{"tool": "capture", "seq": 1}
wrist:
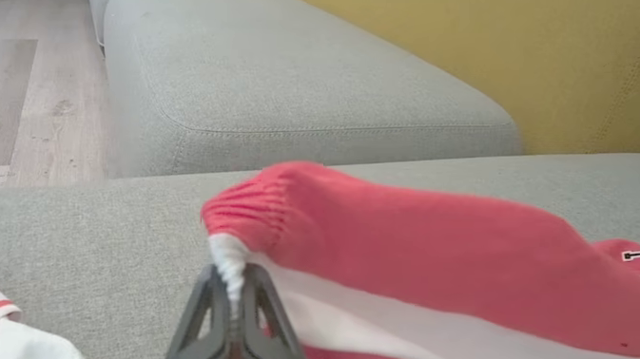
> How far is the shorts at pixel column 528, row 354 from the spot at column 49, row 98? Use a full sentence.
The shorts at pixel column 528, row 354 and the spot at column 49, row 98 are 1594 millimetres apart.
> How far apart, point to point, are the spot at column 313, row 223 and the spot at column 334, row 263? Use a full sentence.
The Euclidean distance from the spot at column 313, row 223 to the spot at column 334, row 263 measures 13 millimetres.
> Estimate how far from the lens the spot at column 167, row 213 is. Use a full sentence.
From where the picture was taken, the spot at column 167, row 213 is about 301 millimetres away.
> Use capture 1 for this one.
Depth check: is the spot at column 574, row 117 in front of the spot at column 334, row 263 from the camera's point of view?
No
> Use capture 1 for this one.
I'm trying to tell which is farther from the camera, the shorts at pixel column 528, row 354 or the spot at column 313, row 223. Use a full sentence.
Seen from the camera, of the shorts at pixel column 528, row 354 and the spot at column 313, row 223 the further one is the shorts at pixel column 528, row 354.
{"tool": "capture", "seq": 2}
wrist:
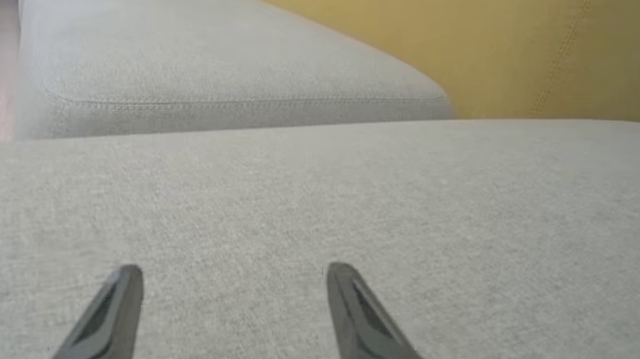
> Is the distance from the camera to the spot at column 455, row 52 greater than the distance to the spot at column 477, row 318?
Yes
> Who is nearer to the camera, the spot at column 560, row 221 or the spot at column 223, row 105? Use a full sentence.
In the depth comparison of the spot at column 560, row 221 and the spot at column 223, row 105, the closer one is the spot at column 560, row 221.
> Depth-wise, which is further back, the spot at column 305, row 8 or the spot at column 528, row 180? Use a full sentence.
As for the spot at column 305, row 8 and the spot at column 528, row 180, the farther away is the spot at column 305, row 8.
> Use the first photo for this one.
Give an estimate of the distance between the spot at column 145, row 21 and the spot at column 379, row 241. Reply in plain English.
Straight-line distance, the spot at column 145, row 21 to the spot at column 379, row 241: 946 millimetres.
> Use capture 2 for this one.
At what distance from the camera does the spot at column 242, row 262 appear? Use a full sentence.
The depth of the spot at column 242, row 262 is 164 millimetres.
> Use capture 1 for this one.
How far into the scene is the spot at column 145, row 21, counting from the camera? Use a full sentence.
The distance between the lens and the spot at column 145, row 21 is 927 millimetres.
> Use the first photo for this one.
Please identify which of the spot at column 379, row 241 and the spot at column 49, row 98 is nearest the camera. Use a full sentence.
Between the spot at column 379, row 241 and the spot at column 49, row 98, the one that comes first in depth is the spot at column 379, row 241.
